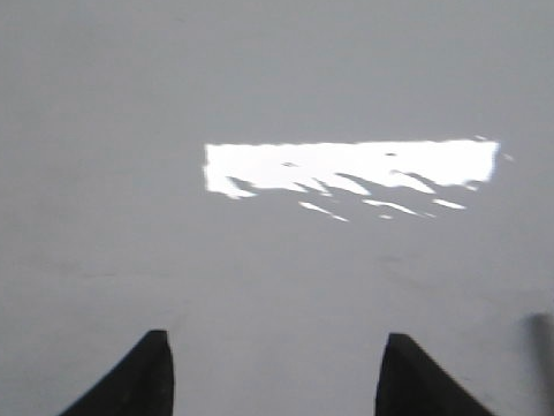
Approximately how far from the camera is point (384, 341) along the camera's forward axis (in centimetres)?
22.0

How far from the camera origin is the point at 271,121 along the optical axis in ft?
0.807

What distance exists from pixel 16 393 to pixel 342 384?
115mm

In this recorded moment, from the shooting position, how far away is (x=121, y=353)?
20.6cm

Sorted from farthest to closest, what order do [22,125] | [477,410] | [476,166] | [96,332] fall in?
[476,166], [22,125], [96,332], [477,410]

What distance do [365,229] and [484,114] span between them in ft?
0.277

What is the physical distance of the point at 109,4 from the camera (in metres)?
0.255

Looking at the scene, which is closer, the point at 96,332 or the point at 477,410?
the point at 477,410

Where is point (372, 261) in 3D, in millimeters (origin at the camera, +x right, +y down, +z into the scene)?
(39, 22, 231)

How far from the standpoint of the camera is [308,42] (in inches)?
10.39

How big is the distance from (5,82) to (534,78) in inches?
9.45

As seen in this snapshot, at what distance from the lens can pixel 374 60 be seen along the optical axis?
266mm

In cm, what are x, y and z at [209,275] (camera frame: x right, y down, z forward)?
(-2.6, 2.6, 22.0)

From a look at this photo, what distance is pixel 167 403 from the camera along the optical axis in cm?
10.3

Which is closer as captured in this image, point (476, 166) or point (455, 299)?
point (455, 299)

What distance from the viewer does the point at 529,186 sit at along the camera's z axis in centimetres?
25.5

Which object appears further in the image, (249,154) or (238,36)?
(238,36)

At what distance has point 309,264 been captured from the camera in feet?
0.745

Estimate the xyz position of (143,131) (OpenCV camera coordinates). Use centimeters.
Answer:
(-5.5, -3.1, 23.6)

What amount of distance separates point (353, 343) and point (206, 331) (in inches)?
2.21

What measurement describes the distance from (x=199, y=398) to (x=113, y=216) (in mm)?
76

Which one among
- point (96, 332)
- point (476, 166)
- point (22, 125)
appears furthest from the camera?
point (476, 166)

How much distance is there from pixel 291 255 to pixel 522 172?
0.114 metres
